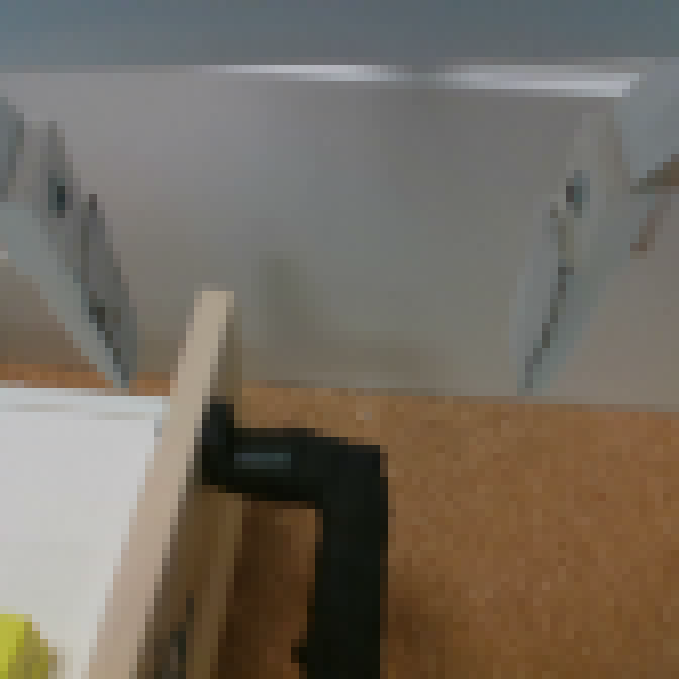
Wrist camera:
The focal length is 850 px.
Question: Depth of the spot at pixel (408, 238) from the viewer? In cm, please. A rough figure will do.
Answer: 48 centimetres.

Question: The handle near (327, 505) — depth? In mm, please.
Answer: It's 340 millimetres away.

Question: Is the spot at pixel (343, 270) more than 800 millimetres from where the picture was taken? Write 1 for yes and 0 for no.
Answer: 0

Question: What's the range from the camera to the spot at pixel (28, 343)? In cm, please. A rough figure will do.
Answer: That's 57 centimetres.

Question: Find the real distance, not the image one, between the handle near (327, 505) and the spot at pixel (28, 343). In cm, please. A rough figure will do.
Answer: It comes to 31 centimetres.

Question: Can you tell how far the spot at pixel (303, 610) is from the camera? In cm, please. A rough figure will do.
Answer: 47 centimetres or so.

